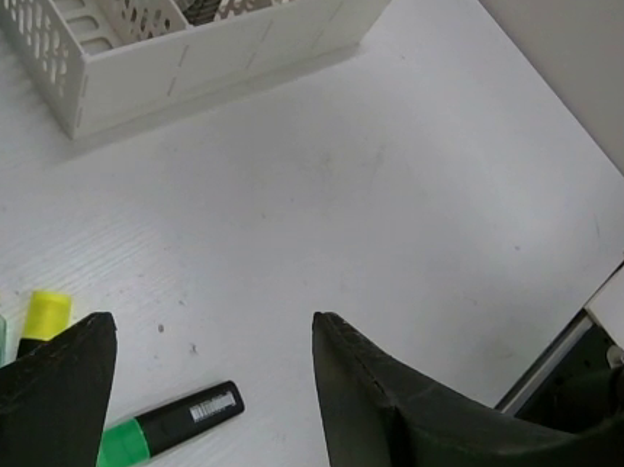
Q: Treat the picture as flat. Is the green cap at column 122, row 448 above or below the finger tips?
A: below
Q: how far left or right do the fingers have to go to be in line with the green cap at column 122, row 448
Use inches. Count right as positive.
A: -2.4
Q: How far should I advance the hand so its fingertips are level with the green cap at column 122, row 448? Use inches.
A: 1.8
